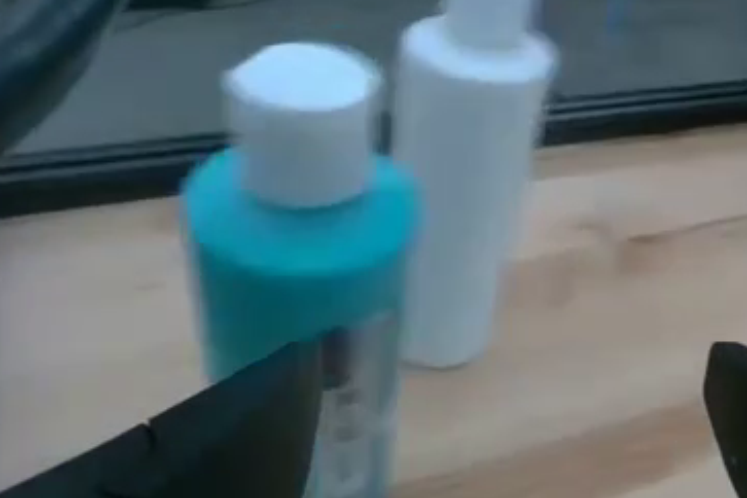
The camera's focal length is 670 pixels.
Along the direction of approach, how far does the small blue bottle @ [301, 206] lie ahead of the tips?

1.0 in.

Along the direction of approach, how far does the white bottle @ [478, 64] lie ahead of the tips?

4.3 in.

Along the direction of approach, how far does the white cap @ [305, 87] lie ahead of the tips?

0.9 in.

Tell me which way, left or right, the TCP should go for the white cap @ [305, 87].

Left.

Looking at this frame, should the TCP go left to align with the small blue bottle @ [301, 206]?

Yes.

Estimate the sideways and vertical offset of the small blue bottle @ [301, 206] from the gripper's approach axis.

1.6 in left, then 0.8 in up.

